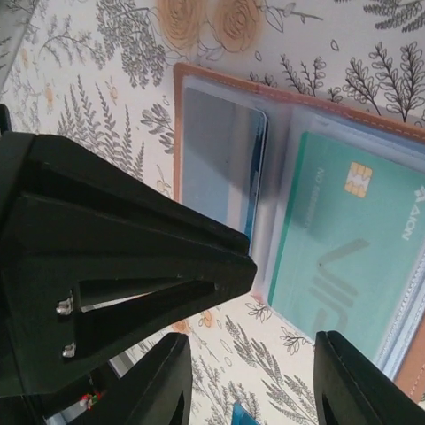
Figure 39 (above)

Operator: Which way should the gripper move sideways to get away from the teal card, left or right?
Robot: left
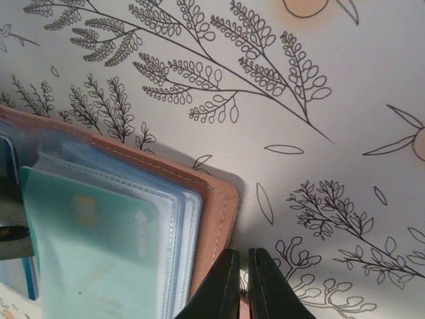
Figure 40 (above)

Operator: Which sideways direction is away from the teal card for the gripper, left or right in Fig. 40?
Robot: right
